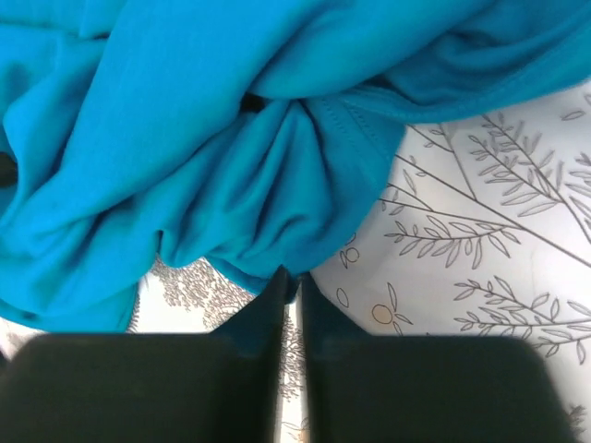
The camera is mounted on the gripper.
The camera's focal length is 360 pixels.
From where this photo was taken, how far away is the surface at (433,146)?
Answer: Approximately 12.4 centimeters.
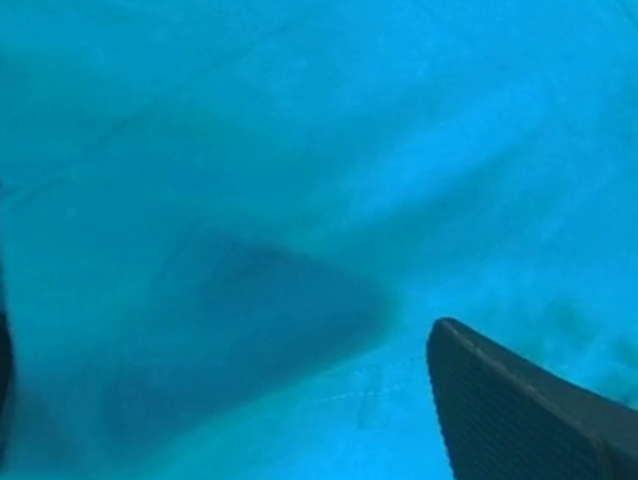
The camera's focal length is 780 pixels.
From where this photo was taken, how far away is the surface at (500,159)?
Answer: Approximately 18.4 centimeters.
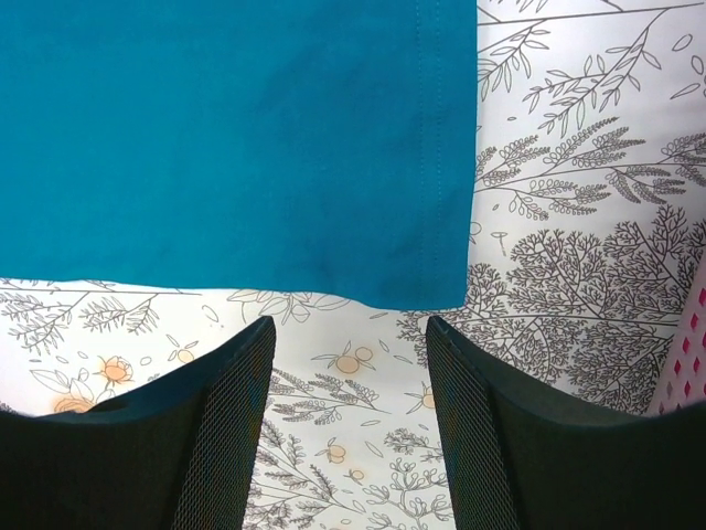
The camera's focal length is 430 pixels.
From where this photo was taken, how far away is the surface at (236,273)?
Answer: Approximately 20.9 centimeters.
